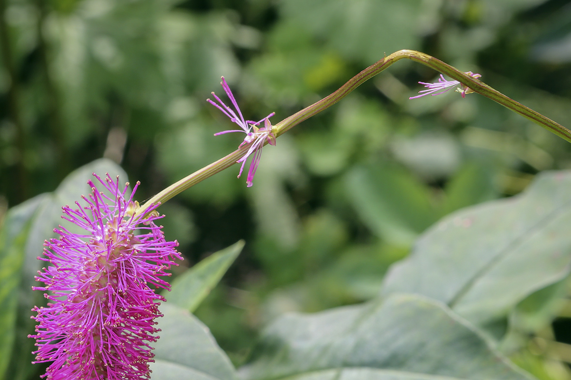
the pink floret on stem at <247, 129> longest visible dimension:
2 cm
